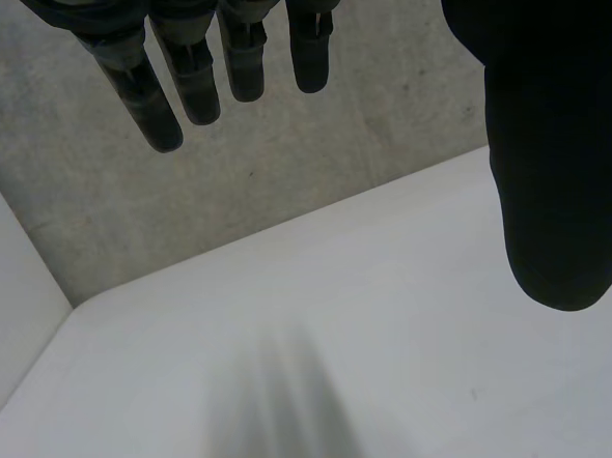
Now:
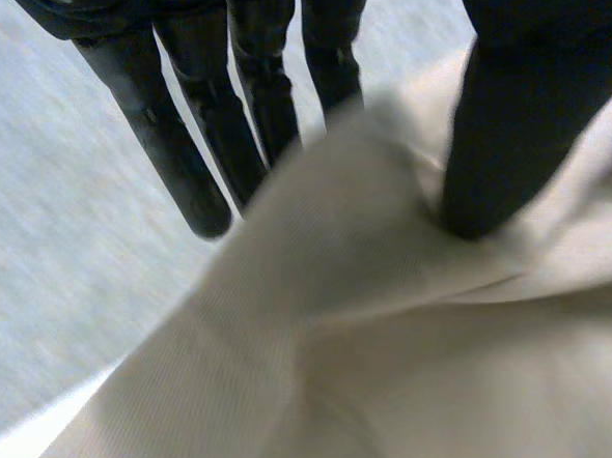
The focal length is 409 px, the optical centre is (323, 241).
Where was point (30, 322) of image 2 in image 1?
[204, 187]
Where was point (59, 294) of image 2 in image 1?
[225, 171]
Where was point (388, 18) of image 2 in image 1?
out of view
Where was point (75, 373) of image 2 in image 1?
[226, 231]
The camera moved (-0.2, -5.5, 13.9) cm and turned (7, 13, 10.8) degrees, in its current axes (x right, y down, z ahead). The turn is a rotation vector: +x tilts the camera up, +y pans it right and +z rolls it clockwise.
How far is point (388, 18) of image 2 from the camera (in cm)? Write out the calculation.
In image 1: out of view, so can't triangulate
Depth by eye ~ 68.8 cm
